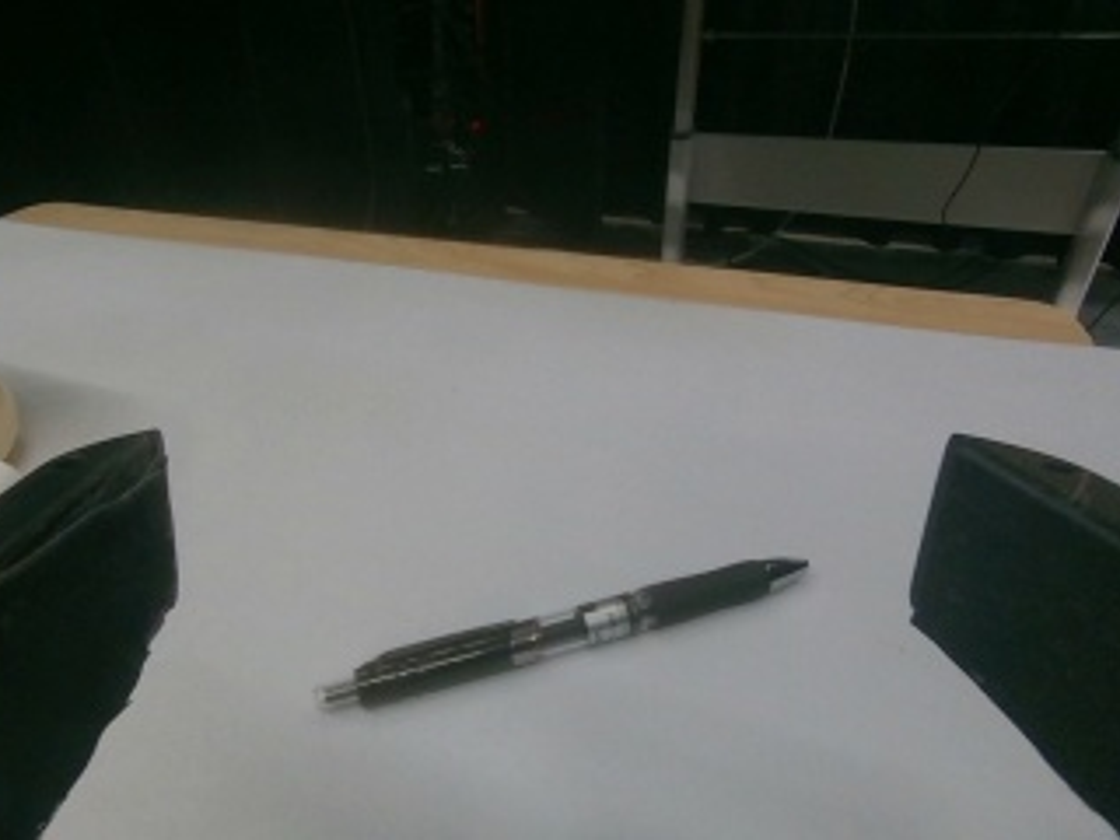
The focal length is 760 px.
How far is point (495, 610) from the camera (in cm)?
23.2
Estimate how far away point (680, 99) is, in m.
1.528
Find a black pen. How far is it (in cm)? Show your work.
Position in the image: (565, 635)
Endpoints: (319, 695), (805, 563)
Size in the image = √((805 - 319)² + (695 - 563)²) = 504 px
Real size ≈ 14.7 cm
Depth = focal length × real size / size in the image = 760 × 14.7 / 504 = 22.2 cm
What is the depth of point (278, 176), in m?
1.584
